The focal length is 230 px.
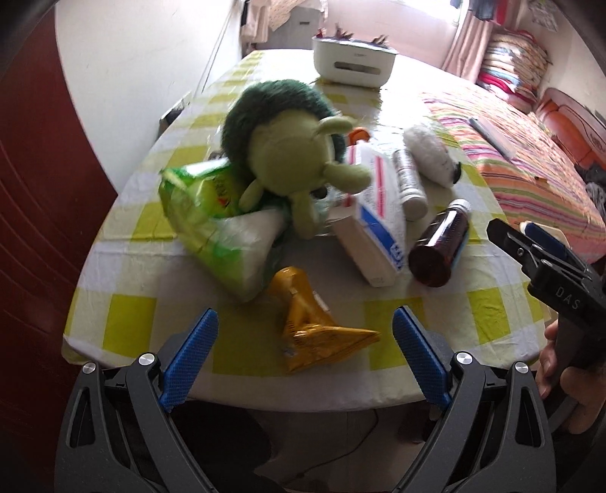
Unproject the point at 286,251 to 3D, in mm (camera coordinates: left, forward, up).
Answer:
(16, 200, -3)

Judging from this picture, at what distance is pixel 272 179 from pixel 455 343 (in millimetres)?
201

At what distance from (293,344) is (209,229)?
0.279 feet

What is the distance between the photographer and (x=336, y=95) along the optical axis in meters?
0.42

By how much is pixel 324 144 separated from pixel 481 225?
0.774ft

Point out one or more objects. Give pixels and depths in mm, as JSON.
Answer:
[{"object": "brown bottle", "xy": [439, 247], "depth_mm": 160}, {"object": "crumpled yellow wrapper", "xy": [313, 330], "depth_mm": 126}, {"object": "green plush toy", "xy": [288, 152], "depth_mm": 150}, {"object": "white tube", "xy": [407, 178], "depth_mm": 229}, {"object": "white medicine box", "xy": [375, 212], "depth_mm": 161}]

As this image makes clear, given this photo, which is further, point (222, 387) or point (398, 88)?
point (398, 88)

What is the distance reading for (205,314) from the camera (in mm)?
102

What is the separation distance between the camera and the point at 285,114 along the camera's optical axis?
15.0cm

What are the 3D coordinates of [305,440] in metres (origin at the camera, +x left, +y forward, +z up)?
(-0.001, 0.432, -0.469)

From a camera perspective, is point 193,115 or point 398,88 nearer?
point 193,115

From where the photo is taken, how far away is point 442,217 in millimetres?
190

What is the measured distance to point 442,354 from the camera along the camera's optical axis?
0.07m

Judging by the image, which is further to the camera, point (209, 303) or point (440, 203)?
point (440, 203)

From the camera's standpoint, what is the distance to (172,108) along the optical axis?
603mm

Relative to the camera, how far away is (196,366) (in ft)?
0.27

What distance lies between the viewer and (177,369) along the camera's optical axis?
68 millimetres

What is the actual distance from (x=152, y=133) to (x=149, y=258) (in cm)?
59.4
